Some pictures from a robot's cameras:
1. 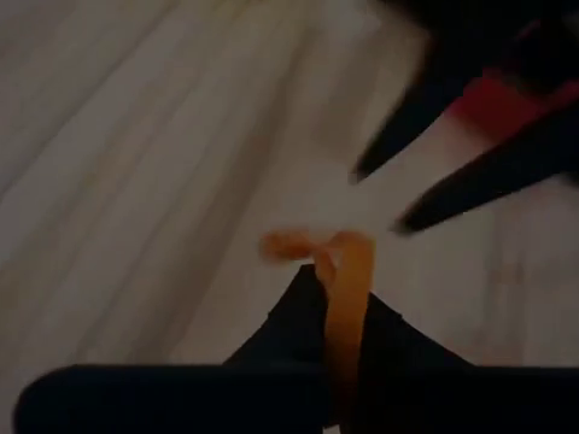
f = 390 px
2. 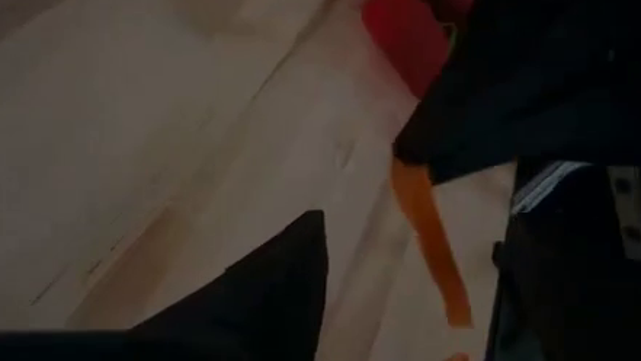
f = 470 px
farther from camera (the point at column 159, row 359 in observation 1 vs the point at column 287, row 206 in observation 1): the point at column 287, row 206 in observation 1
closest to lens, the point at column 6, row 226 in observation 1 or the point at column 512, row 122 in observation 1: the point at column 6, row 226 in observation 1
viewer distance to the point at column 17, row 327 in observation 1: 23 centimetres
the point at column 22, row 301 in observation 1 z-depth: 23 centimetres
